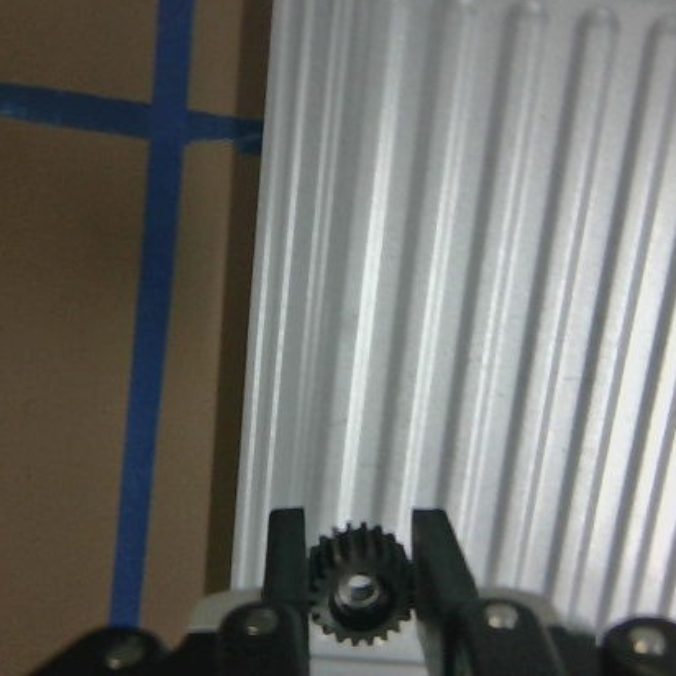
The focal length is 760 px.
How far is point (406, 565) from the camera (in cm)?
13.6
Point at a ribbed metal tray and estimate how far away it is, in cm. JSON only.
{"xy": [537, 322], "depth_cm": 23.7}
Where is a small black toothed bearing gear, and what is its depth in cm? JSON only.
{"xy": [358, 565], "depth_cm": 13.8}
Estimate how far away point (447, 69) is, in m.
0.219
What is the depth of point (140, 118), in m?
0.222
